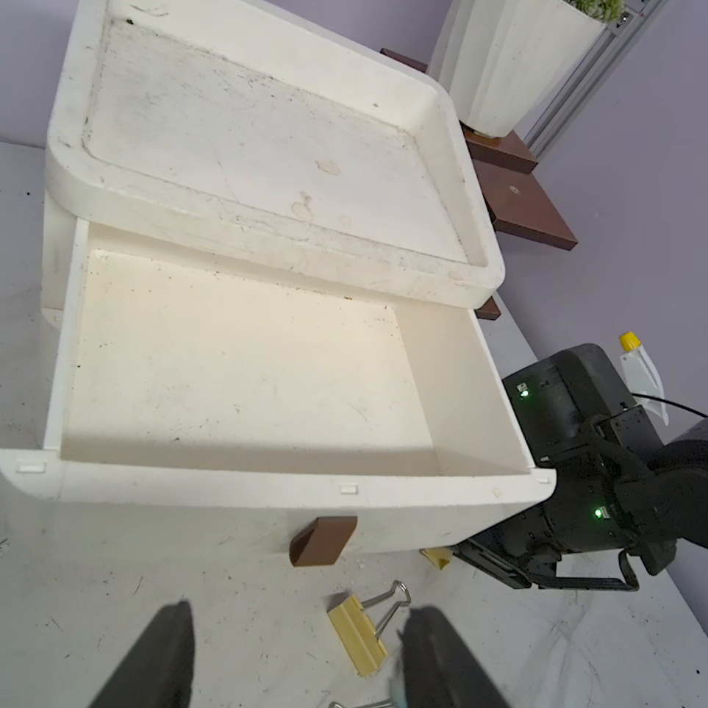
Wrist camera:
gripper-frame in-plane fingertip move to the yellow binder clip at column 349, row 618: Right by 3.5 cm / down by 27.7 cm.
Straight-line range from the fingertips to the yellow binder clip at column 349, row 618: 34.7 cm.
